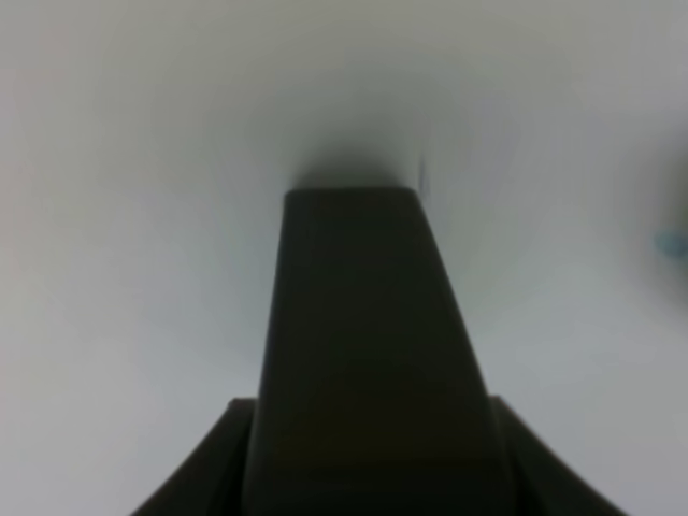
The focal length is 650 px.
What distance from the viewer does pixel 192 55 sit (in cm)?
16.2

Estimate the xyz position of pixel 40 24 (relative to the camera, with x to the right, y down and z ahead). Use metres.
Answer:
(-0.073, -0.056, 0.155)

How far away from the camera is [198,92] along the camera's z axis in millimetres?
166

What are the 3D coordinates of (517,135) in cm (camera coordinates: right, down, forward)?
(4.6, -3.4, 17.9)

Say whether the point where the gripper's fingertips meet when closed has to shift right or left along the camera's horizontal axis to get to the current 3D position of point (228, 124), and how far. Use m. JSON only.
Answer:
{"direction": "left", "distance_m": 0.035}

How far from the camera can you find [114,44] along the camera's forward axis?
6.26 inches

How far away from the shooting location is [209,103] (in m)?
0.17

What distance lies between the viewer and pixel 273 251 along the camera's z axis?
0.625 ft

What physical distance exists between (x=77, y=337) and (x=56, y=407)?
30mm

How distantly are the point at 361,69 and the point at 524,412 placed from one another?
133 mm

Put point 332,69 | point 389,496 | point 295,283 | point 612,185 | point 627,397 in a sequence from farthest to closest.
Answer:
1. point 627,397
2. point 612,185
3. point 332,69
4. point 295,283
5. point 389,496

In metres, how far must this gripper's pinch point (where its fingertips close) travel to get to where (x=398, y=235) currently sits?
0.04

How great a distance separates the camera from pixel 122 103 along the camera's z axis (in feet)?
0.55

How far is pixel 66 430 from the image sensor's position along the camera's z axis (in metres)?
0.22

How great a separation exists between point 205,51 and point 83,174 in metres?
0.05

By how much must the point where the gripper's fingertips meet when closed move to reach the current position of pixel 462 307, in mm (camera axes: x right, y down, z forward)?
(32, -16, 82)

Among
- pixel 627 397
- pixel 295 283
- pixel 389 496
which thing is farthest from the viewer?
pixel 627 397

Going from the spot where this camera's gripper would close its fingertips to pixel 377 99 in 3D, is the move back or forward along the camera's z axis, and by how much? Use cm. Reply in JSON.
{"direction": "forward", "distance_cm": 4.7}

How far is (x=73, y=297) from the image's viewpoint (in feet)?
0.63

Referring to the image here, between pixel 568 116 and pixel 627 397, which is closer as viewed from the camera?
pixel 568 116

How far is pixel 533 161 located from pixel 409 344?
0.10m

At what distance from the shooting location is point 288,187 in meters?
0.18

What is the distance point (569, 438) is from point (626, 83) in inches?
5.03

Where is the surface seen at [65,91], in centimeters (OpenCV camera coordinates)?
(-7.1, -4.2, 16.4)

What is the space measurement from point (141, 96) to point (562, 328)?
0.14 metres

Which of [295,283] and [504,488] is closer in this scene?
[504,488]
